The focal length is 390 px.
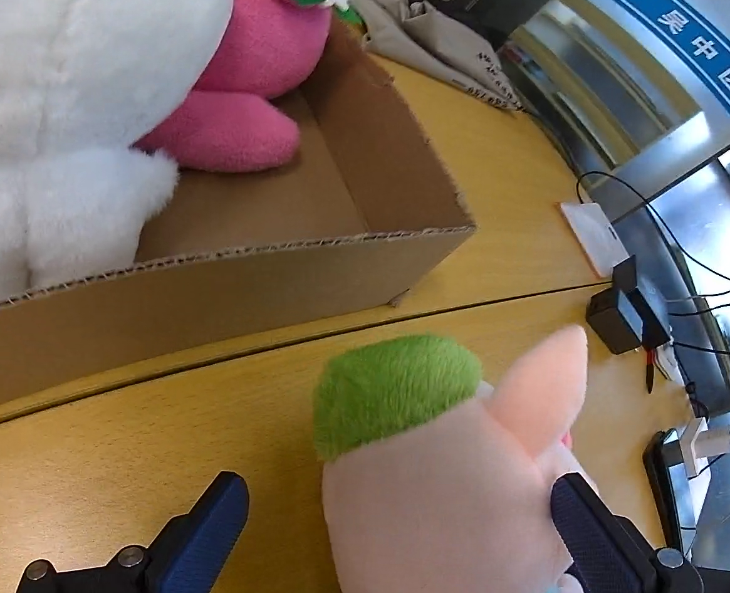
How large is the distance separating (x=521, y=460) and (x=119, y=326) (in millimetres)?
145

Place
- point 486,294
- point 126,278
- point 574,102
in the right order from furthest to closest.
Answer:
point 574,102
point 486,294
point 126,278

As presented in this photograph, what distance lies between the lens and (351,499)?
0.11 m

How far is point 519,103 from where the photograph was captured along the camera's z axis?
1.870 feet

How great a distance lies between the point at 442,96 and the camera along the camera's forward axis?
48.0 cm

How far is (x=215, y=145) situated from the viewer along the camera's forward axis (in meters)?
0.20

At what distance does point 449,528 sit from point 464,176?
0.35 meters

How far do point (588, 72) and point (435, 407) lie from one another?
784 millimetres

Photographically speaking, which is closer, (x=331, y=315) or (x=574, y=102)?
(x=331, y=315)

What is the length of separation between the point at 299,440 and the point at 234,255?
0.10 m

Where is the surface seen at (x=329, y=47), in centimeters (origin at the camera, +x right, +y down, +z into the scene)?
(-3.4, -20.8, 27.2)

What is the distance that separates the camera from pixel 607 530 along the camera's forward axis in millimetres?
65

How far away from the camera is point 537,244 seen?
387 millimetres

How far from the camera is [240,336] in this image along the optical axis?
7.43 inches

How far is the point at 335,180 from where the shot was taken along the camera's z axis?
27.2cm

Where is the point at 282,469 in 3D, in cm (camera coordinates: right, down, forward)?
(-4.0, 7.9, 16.5)

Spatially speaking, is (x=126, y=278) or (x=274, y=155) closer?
(x=126, y=278)

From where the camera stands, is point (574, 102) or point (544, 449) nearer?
point (544, 449)

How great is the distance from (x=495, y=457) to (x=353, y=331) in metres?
0.13

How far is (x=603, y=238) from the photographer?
506 millimetres

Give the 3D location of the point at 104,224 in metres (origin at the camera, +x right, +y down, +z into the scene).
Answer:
(-0.098, -0.031, 0.121)

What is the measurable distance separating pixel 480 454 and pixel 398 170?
0.18 metres

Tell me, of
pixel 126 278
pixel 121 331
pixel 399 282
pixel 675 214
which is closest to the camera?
pixel 126 278
